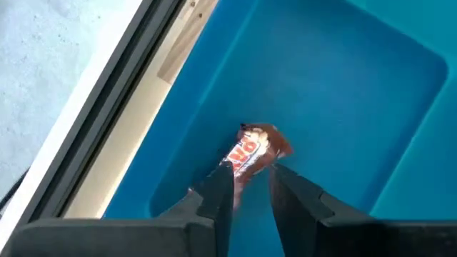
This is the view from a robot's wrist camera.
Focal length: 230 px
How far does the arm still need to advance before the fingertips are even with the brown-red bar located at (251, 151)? Approximately 51 mm.
